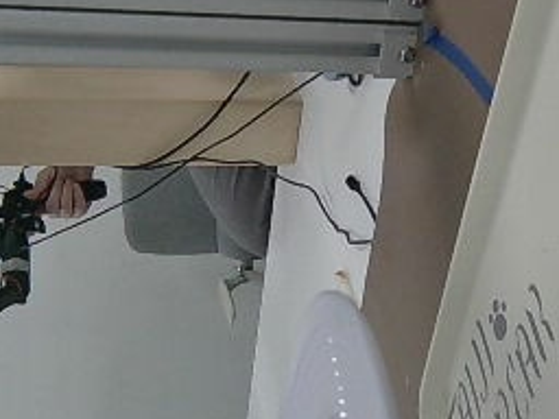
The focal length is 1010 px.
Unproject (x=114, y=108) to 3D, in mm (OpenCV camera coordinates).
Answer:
(-197, -122, 1223)

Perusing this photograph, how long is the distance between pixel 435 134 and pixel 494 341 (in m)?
0.12

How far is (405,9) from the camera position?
1.771 feet

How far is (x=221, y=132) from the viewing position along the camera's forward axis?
1.26 m

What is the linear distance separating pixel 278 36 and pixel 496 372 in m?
0.21

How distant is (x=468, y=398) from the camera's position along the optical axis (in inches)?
19.55

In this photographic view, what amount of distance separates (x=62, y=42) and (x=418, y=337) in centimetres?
25.2

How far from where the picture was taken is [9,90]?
1.20 m

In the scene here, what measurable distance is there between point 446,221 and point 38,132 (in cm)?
79.9

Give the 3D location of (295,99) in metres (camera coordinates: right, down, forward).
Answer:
(0.021, -0.138, 1.258)

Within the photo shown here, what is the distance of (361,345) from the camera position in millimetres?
242

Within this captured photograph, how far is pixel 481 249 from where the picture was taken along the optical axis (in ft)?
1.56

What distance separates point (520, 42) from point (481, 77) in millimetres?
63

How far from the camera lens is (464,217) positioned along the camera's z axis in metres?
0.47

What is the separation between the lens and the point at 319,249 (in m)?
1.19

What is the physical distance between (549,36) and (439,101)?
0.405 ft

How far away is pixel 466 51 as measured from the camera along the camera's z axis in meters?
0.50

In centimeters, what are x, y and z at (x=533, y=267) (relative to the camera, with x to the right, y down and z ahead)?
(10.9, 2.5, 42.6)
